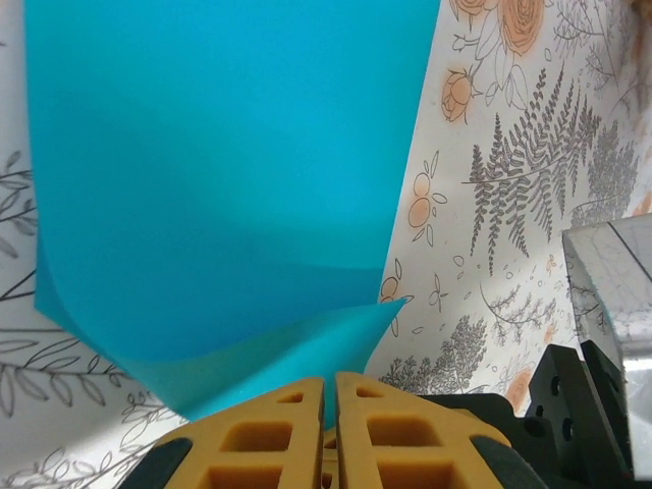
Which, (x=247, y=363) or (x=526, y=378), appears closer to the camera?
(x=247, y=363)

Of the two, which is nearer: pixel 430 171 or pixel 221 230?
pixel 221 230

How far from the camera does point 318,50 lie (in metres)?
0.101

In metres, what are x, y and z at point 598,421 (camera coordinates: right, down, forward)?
(0.080, 0.051, 0.115)

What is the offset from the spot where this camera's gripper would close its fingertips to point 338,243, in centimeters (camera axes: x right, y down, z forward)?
(0.3, -3.5, 2.7)

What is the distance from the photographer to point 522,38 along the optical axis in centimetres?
16.5

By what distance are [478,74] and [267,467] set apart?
150 mm

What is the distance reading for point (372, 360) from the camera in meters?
0.148

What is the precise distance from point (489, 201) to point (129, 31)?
6.13 inches

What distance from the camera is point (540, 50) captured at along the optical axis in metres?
0.179

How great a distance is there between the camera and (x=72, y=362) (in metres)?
0.080

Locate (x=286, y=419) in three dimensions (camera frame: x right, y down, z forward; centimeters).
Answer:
(-0.6, 3.1, 7.1)

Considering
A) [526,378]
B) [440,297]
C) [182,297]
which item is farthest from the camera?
[526,378]

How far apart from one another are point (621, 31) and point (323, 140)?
246 mm

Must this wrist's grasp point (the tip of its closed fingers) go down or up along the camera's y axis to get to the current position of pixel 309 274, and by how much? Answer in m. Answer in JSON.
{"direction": "up", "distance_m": 0.026}

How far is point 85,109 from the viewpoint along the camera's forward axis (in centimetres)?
7.1

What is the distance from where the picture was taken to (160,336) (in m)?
0.090

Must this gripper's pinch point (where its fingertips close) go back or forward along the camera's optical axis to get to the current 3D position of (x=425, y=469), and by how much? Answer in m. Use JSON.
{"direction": "back", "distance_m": 0.036}

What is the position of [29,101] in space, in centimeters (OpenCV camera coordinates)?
(-4.8, -2.4, 6.6)

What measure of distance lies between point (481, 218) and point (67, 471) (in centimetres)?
16.8

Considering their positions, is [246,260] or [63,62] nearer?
[63,62]

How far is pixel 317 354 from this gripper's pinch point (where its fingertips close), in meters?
0.029

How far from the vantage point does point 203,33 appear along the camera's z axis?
3.20 inches

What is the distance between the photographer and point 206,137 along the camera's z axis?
0.087 m

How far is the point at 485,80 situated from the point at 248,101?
107 millimetres

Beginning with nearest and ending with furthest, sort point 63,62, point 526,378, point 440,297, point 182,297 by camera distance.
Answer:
1. point 63,62
2. point 182,297
3. point 440,297
4. point 526,378

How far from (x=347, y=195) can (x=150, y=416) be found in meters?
0.078
